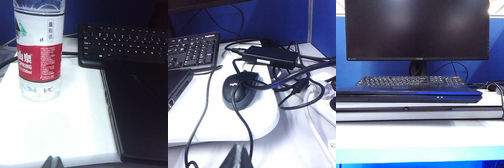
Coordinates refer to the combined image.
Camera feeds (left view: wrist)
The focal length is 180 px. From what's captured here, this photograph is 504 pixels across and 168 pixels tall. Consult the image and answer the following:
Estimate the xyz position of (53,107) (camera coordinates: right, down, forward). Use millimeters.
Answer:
(-45, 34, 262)

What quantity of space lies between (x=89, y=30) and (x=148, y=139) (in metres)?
0.33

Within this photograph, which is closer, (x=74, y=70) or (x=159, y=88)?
(x=159, y=88)

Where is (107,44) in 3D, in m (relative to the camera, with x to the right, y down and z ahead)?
(0.056, -0.094, 0.431)

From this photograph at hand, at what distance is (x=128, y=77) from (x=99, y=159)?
170 mm

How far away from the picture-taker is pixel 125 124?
22.7 centimetres

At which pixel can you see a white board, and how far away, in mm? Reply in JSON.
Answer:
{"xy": [44, 141], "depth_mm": 207}

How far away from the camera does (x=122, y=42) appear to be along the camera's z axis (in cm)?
44.3

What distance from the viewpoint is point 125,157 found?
188mm

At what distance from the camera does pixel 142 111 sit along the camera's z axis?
9.91 inches

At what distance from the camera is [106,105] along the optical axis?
11.09 inches

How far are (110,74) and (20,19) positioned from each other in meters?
0.19

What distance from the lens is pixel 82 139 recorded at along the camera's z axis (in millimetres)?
218

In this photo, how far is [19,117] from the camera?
0.23 m

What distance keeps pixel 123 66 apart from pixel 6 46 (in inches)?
15.55

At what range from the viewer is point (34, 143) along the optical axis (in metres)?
0.20

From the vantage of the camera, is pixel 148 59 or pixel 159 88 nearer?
pixel 159 88

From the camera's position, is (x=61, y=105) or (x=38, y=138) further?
(x=61, y=105)
